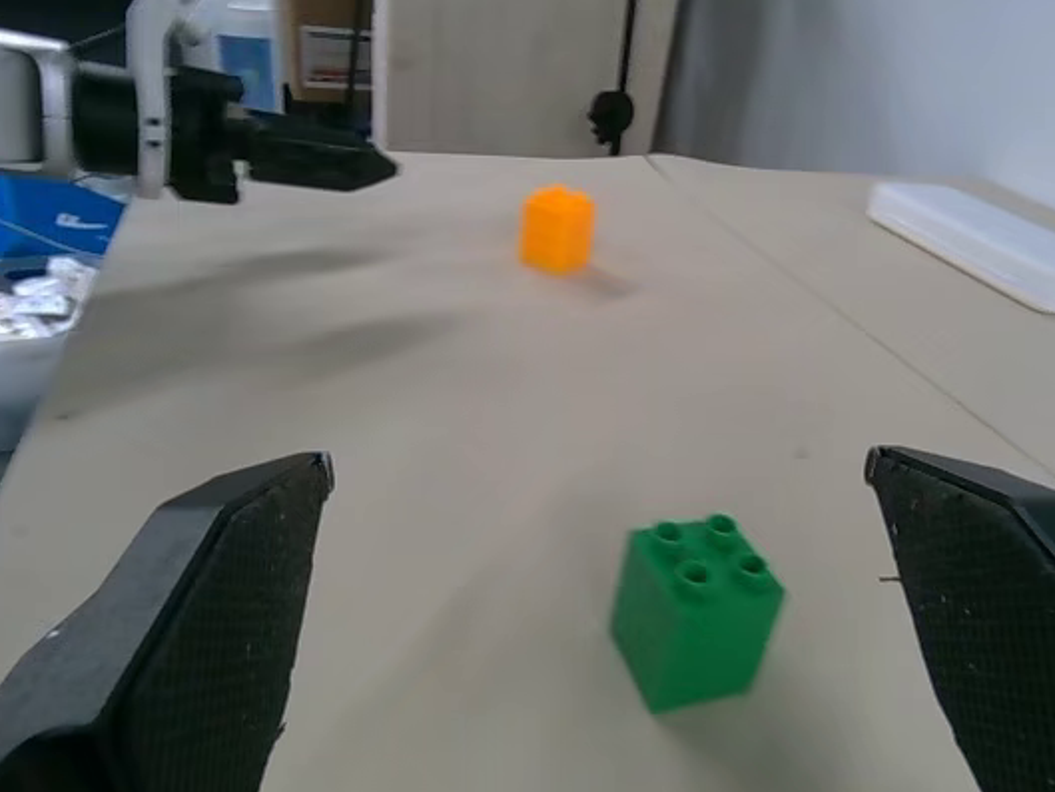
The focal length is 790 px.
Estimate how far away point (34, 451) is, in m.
0.27
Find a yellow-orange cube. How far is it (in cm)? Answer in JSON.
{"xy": [559, 228], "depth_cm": 43.9}
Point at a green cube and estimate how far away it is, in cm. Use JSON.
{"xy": [701, 597], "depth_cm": 18.8}
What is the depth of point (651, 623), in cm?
20.0
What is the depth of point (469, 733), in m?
0.19
